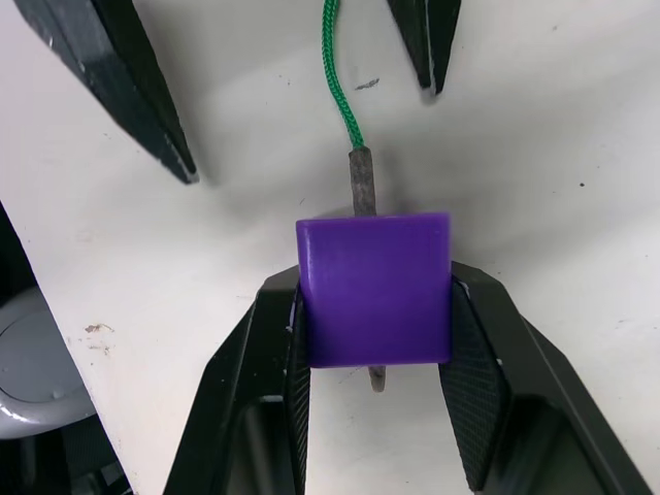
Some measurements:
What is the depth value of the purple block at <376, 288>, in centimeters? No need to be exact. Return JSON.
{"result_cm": 8}
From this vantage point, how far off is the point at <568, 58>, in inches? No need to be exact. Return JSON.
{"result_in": 4}
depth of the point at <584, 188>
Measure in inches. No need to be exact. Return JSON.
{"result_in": 4}
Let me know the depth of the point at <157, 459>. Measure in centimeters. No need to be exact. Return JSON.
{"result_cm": 11}
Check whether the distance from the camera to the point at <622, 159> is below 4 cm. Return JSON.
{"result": false}
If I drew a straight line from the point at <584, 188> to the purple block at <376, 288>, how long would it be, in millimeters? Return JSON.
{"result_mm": 61}
